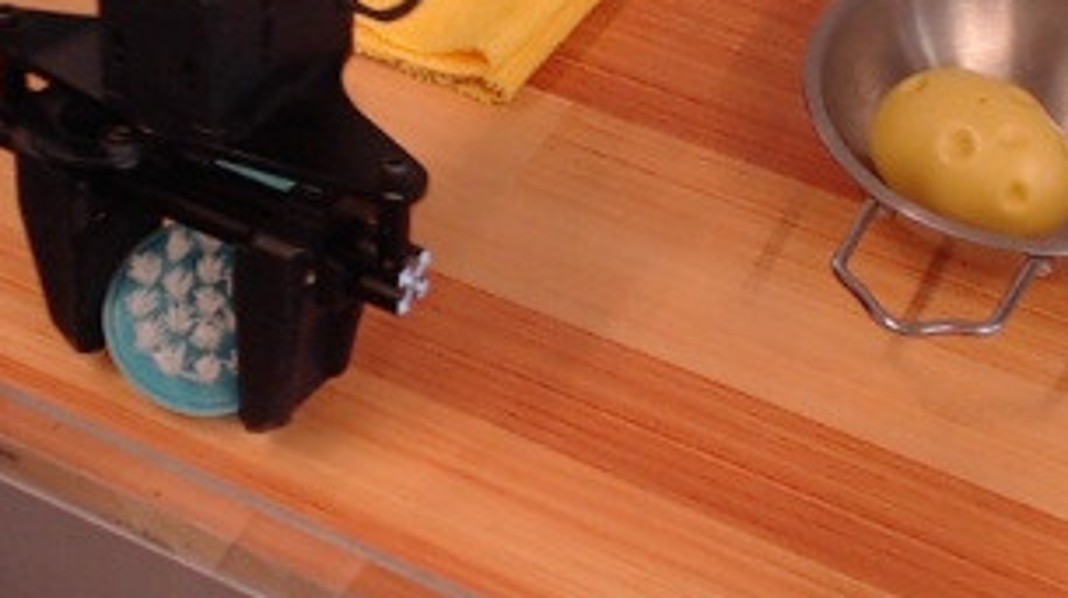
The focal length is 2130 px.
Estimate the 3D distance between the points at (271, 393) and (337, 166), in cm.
5.3
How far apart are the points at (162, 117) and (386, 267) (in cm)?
5.0
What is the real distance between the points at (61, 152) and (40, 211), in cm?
1.6
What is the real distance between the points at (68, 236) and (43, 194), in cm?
1.0
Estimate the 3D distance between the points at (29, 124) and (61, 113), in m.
0.007
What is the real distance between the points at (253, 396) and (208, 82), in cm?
7.0
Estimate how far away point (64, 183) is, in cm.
41.4
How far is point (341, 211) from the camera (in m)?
0.398
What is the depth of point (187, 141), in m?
0.393
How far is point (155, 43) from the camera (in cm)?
38.5
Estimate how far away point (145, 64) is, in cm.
39.0
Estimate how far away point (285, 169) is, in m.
0.388
